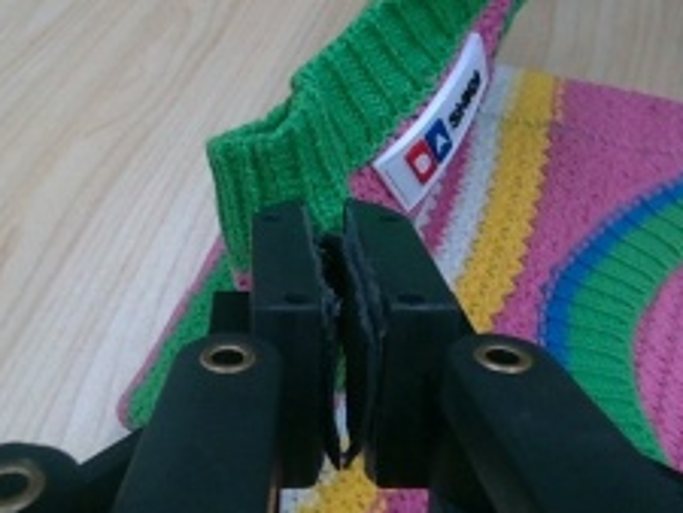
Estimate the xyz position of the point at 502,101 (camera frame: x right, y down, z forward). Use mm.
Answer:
(53, -51, 226)

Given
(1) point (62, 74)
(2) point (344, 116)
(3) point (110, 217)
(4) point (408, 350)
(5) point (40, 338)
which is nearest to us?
(4) point (408, 350)

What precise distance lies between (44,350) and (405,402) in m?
0.142

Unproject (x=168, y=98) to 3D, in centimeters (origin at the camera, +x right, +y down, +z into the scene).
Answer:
(-6.5, -5.9, 24.3)

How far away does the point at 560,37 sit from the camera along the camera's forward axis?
25.0cm

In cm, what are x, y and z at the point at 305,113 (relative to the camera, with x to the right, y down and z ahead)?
(-0.6, -2.3, 10.9)

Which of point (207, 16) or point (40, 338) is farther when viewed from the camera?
point (207, 16)

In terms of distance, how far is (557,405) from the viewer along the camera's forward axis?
65mm

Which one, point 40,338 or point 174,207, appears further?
point 174,207

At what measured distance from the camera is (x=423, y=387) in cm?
7.8

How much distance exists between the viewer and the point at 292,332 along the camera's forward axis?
7.8 cm

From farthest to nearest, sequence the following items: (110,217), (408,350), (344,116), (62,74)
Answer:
1. (62,74)
2. (110,217)
3. (344,116)
4. (408,350)

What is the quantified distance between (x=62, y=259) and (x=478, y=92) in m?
0.135

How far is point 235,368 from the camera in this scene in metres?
0.069

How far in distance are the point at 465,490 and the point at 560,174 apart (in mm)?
153

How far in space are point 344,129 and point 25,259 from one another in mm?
133

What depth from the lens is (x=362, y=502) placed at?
15.3cm

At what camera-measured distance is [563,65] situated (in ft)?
0.791

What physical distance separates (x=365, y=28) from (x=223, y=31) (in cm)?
15.4

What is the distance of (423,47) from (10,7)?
0.229 metres

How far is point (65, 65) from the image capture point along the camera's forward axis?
25.7 cm

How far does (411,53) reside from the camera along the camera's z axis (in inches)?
5.39

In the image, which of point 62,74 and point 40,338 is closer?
point 40,338
